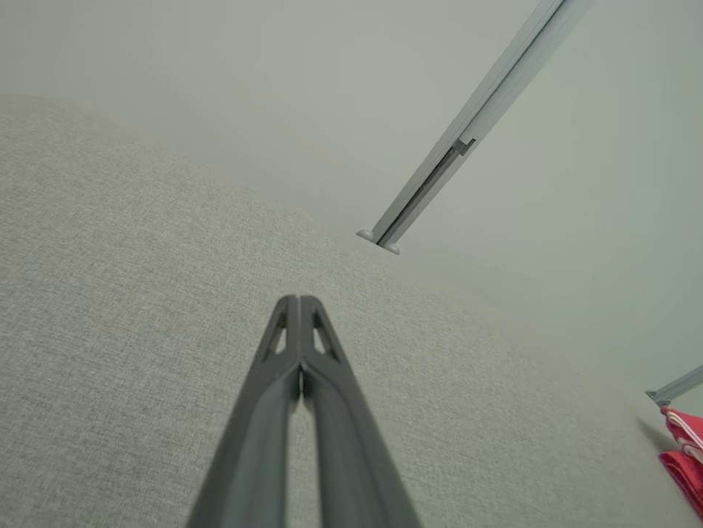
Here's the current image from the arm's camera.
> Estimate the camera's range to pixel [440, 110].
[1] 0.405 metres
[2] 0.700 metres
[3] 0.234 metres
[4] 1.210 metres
2
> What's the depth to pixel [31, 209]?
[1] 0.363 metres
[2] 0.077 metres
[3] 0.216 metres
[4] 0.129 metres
3
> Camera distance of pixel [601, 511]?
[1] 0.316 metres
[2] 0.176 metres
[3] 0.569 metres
1
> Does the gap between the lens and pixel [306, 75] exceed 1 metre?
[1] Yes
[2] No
2
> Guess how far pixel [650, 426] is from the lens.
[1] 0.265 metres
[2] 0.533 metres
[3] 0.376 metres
2
